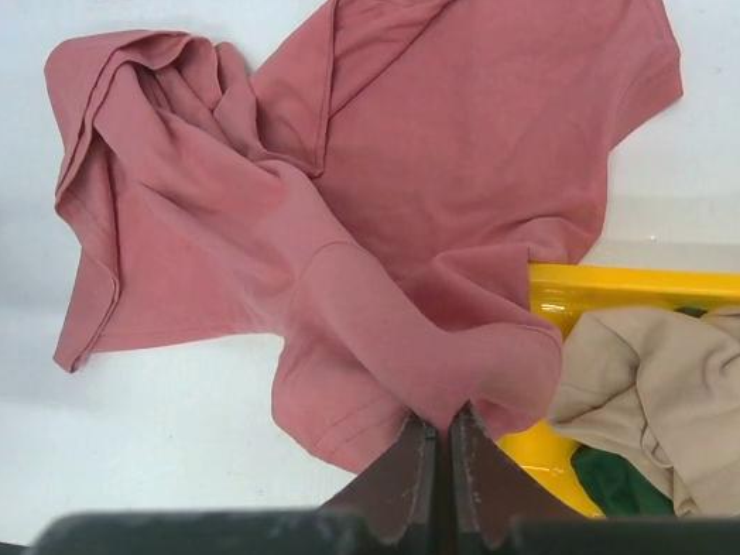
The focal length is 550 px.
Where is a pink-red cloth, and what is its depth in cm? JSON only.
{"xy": [355, 198], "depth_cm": 37.5}
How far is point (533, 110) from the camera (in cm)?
35.1
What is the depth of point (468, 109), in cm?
36.0
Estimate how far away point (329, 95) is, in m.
0.370
